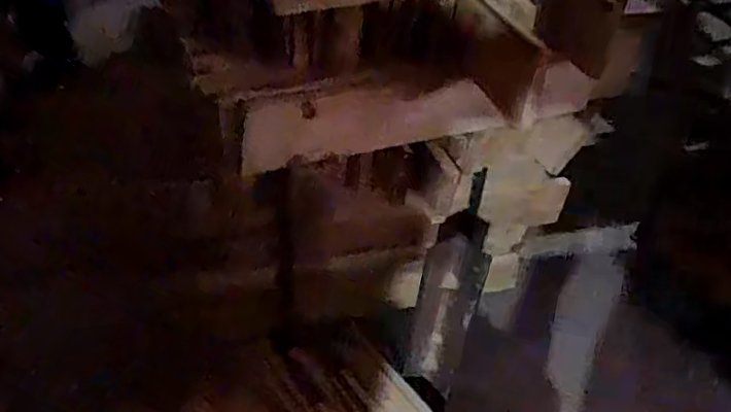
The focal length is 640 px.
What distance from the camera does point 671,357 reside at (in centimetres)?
131.1

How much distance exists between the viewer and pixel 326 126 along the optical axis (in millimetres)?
661

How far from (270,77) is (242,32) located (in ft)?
0.18

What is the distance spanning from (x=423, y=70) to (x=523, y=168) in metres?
0.27

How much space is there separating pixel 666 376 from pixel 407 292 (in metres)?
0.68

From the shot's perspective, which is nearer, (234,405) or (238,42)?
(238,42)

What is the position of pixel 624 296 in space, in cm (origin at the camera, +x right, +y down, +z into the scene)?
(51.6, 17.9, 127.7)

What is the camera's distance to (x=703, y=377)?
4.259ft

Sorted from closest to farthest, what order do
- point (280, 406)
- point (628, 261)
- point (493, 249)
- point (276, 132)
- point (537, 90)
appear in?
point (276, 132) → point (537, 90) → point (280, 406) → point (493, 249) → point (628, 261)

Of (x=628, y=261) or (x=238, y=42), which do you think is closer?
(x=238, y=42)

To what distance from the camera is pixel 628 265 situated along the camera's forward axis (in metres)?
1.23

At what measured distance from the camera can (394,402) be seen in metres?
0.82

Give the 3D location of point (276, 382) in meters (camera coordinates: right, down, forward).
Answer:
(-0.115, 0.227, 0.824)

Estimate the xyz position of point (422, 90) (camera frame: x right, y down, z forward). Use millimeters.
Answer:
(62, -125, 694)

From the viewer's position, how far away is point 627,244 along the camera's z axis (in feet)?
3.83

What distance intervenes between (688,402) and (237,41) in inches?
45.87

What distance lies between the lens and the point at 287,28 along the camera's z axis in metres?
0.64

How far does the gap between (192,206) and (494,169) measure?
1.341 ft

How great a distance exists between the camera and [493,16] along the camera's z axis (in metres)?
0.63

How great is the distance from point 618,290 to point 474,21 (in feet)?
2.71

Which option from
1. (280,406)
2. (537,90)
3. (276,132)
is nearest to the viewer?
(276,132)

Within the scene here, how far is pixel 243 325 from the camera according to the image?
869 mm

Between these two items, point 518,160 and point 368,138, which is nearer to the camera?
point 368,138
